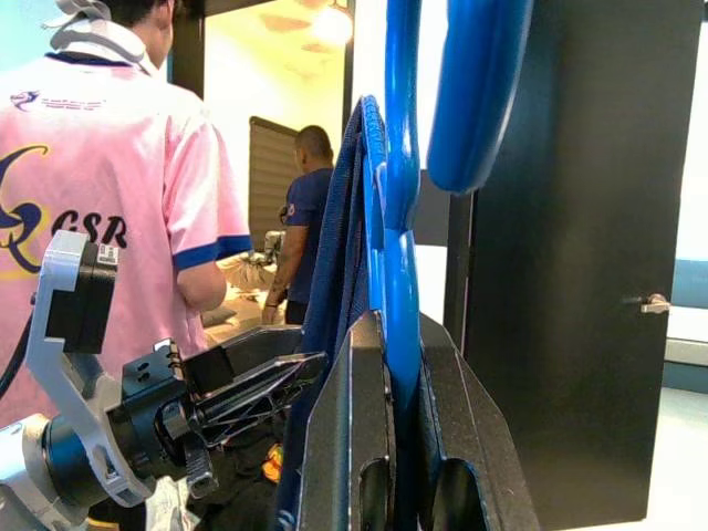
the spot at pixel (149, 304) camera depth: 72.2 cm.
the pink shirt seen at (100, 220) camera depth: 69.5 cm.
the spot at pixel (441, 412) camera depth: 6.9 cm.
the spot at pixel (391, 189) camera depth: 7.6 cm.
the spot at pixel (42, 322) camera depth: 17.7 cm.
